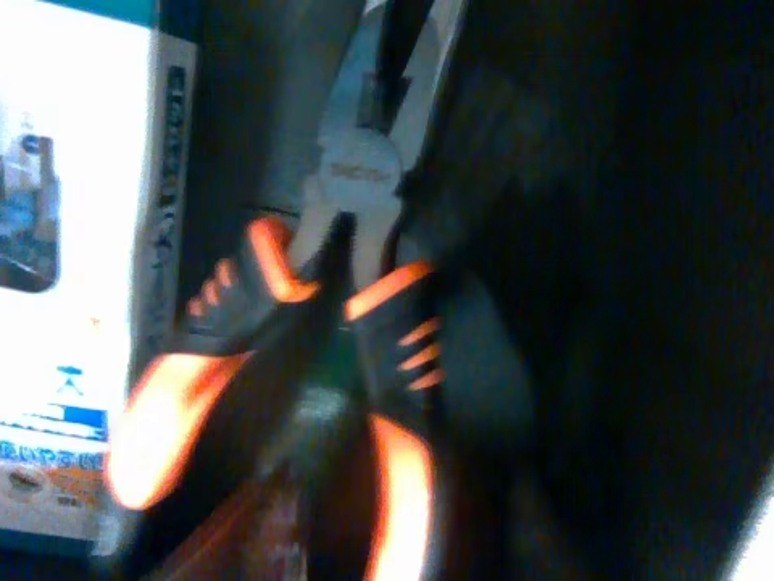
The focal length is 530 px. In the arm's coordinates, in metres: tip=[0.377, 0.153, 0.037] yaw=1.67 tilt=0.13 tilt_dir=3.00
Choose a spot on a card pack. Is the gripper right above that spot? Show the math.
Card pack: pixel (16, 276)
Spot straight below the gripper: (415, 477)
Offset right in the image: about -0.081 m
Offset up in the image: about 0.032 m
Image right, in the arm's axes = (cos(yaw), sin(yaw)) = (cos(1.67), sin(1.67)) = (-0.099, 0.995)
Image up, in the arm's axes = (-sin(yaw), cos(yaw)) = (-0.995, -0.099)
Move = offset right * image right + offset up * image up = -0.081 * (-0.099, 0.995) + 0.032 * (-0.995, -0.099) = (-0.024, -0.084) m
Target = tip + move = (0.377, 0.153) + (-0.024, -0.084) = (0.353, 0.069) m
Length of the move = sqrt((-0.024)^2 + (-0.084)^2) = 0.087 m
Lined up (within 0.02 m)? 0.087 >= 0.02, so no
